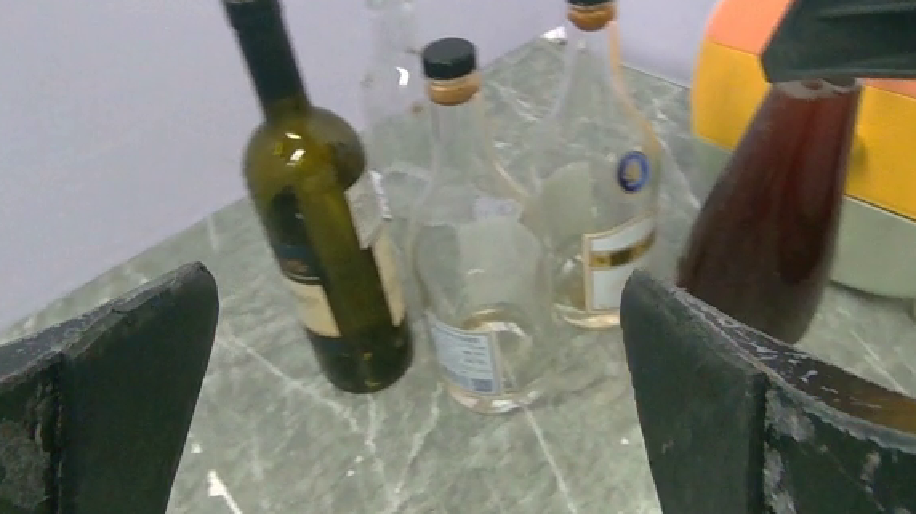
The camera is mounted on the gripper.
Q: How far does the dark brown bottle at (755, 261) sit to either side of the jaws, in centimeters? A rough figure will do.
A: Right by 16cm.
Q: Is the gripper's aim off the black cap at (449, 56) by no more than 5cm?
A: No.
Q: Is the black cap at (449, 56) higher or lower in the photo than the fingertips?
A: Higher.
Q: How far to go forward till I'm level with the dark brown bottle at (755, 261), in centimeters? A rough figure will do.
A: Roughly 11cm.
